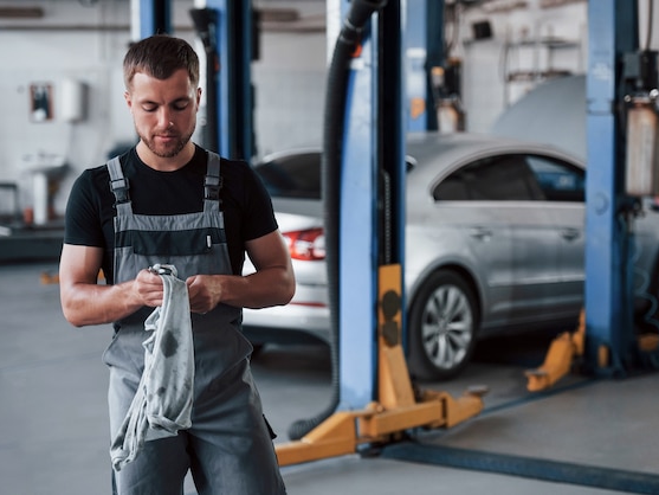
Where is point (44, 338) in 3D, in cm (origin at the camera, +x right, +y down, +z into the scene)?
(-228, 72, 837)

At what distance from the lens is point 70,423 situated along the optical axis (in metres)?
5.68

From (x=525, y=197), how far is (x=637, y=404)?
1678 millimetres

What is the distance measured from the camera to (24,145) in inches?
659

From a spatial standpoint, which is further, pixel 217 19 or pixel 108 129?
pixel 108 129

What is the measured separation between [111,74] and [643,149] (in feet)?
39.7

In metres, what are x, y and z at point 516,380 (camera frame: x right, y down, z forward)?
(1.20, 0.85, 6.74)

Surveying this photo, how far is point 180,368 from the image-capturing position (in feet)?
7.37

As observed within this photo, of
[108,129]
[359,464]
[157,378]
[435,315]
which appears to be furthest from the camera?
[108,129]

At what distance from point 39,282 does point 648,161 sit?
766 centimetres

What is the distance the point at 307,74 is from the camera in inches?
709

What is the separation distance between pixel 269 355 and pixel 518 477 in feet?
10.1

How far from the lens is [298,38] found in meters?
18.0

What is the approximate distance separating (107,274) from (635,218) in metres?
5.30

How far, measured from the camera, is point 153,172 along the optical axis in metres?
2.39

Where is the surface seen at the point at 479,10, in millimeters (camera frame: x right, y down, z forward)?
(2478, -3912, 17350)

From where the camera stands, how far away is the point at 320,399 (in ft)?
20.2

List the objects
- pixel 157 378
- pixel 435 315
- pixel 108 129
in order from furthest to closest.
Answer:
pixel 108 129, pixel 435 315, pixel 157 378

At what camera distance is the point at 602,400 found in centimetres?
619

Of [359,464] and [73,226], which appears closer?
[73,226]

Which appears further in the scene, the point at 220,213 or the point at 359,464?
the point at 359,464

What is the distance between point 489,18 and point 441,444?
13.2 m

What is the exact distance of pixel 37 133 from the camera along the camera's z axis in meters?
16.8
